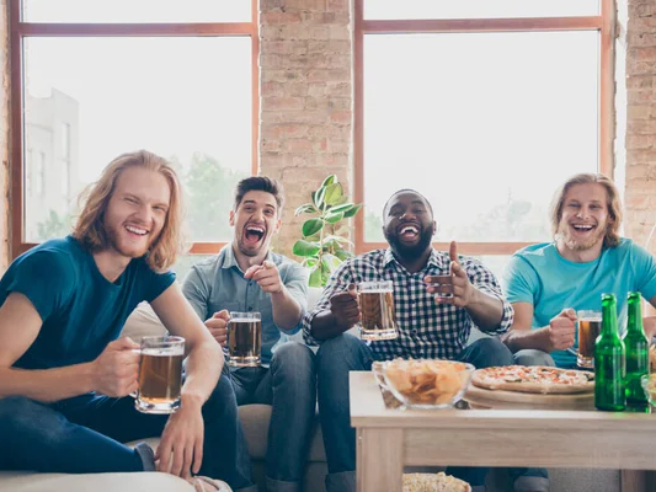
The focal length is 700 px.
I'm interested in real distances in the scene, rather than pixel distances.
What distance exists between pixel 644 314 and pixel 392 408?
276 centimetres

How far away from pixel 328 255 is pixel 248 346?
65.4 inches

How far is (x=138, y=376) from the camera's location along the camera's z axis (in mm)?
1465

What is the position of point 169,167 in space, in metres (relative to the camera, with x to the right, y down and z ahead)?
(-0.43, -0.21, 1.90)

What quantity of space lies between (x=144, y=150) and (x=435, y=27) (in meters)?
2.75

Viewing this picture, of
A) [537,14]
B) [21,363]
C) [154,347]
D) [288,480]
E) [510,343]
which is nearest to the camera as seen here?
[154,347]

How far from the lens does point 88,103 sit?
438 cm

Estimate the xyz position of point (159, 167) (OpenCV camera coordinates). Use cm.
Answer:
(-45, -21, 187)

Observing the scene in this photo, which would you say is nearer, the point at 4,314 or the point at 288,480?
the point at 4,314

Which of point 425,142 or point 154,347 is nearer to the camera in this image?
point 154,347

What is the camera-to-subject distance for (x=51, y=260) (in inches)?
64.8

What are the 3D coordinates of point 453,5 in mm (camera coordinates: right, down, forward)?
(748, -1434, 4191)

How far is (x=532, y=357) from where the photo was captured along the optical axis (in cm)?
228

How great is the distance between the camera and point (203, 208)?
4306 mm

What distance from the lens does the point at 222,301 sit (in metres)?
2.70

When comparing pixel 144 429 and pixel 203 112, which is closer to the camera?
pixel 144 429

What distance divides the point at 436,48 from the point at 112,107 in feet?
6.64

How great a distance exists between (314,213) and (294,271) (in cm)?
114

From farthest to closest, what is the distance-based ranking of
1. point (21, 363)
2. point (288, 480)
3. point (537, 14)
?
point (537, 14) > point (288, 480) > point (21, 363)

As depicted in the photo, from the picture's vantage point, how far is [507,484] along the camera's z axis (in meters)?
2.09

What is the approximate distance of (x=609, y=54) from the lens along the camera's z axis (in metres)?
4.10

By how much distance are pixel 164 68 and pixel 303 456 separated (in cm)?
295

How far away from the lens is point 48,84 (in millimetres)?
4378
